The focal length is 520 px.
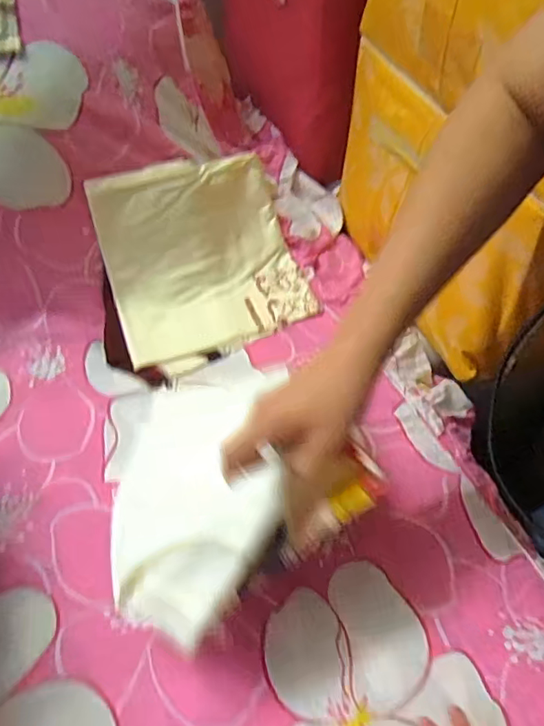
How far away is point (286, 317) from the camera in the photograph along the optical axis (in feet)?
2.309

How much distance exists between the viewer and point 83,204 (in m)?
0.637

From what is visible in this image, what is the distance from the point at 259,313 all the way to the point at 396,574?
36.8cm

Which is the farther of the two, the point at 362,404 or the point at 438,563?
the point at 438,563

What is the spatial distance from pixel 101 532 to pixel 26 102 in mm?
453

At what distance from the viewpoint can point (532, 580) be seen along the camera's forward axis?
0.511 m

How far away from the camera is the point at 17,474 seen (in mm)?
572

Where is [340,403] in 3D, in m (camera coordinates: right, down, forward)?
(0.050, 0.030, 0.383)

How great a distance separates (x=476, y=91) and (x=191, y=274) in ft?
1.439

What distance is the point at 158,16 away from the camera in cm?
66.1

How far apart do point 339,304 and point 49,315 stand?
1.218ft

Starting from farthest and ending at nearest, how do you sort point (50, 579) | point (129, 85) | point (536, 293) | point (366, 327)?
point (129, 85) > point (536, 293) > point (50, 579) > point (366, 327)

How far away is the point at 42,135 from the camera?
0.573 metres

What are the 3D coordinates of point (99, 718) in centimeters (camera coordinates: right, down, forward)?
(-14.4, 29.7, 43.9)

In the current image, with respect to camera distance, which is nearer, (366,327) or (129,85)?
(366,327)

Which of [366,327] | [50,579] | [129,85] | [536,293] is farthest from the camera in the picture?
[129,85]

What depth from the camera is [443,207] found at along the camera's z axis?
1.215 ft

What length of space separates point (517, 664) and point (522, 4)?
59.1 cm

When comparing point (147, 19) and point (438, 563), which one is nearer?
point (438, 563)

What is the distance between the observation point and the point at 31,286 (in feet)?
2.099

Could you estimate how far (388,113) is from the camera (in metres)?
0.646

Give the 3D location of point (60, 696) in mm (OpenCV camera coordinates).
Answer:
(-181, 285, 449)

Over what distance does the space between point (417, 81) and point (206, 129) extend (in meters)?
0.282
